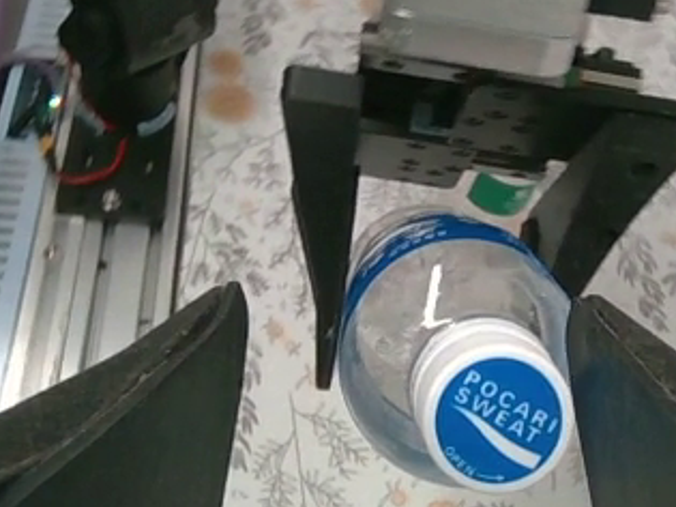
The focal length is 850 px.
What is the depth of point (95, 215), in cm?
55.9
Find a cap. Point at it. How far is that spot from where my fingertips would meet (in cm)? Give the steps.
Where the fingertips would meet: at (406, 311), depth ≈ 14.9 cm
Cap: at (490, 394), depth ≈ 16.0 cm
Ahead = object depth − fingertip depth = 16.0 − 14.9 = 1.1 cm
Right of the fingertips ≈ 1.6 cm
Down from the fingertips ≈ 1.7 cm
Distance = √(ahead² + right² + down²) = √(1.1² + 1.6² + 1.7²) = 2.6 cm
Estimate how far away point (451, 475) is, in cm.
16.2
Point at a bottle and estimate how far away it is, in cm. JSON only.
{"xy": [451, 366], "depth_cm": 16.1}
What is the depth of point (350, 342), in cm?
20.5
